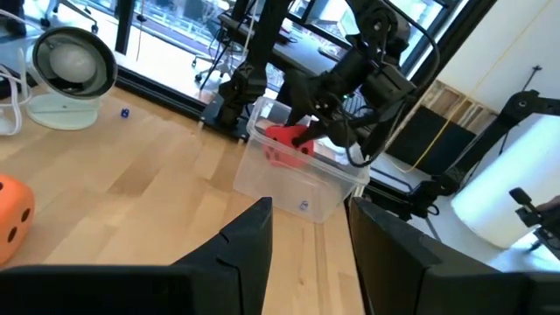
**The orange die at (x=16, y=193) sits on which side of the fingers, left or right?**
Pretty sure it's left.

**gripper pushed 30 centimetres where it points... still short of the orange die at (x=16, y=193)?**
no

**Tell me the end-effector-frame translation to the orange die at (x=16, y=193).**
Shift 29.8 centimetres to the left, 8.1 centimetres down and 17.4 centimetres forward.

